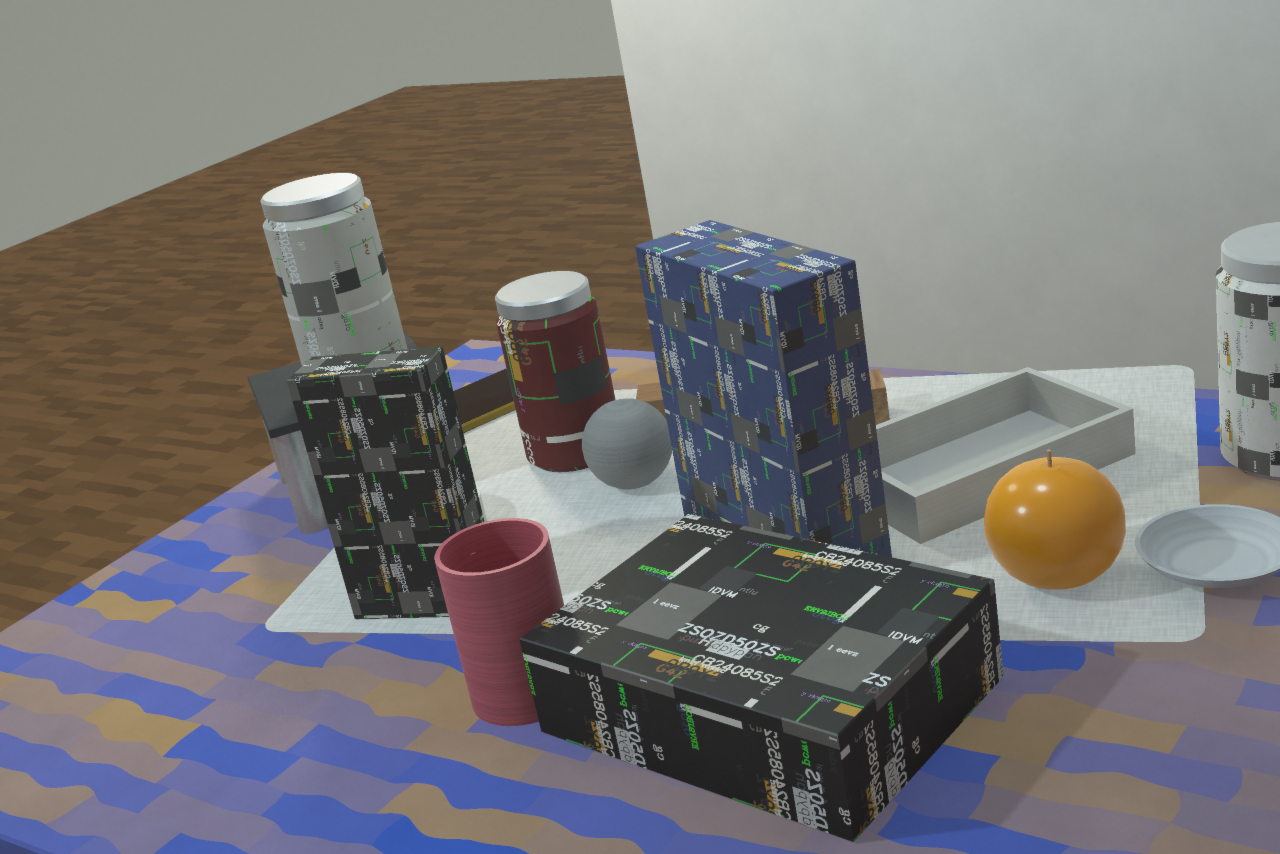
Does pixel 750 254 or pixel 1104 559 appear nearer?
pixel 1104 559

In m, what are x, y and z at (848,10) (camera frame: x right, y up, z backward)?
(0.207, 0.413, -1.540)

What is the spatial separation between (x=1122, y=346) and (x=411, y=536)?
83.8 centimetres

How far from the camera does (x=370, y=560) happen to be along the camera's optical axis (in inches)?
39.86

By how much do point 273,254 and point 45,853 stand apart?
0.460m

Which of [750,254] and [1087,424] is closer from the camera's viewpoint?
[750,254]

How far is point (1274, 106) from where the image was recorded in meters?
1.363

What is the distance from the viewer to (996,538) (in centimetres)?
90.4

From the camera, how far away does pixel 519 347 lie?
1153mm

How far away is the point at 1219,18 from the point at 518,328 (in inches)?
27.24

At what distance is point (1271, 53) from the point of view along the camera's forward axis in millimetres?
1345

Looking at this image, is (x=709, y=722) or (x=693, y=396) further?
(x=693, y=396)

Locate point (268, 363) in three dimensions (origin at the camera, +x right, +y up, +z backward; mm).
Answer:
(-931, 159, -3894)

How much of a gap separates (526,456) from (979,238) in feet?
1.963

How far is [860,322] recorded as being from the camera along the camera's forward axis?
922 mm

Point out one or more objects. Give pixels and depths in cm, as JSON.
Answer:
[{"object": "bowl", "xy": [1212, 545], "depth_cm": 92.8}, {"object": "mug", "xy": [498, 609], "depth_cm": 85.8}]

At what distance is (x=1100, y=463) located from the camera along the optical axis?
1048 mm

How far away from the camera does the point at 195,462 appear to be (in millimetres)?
3367
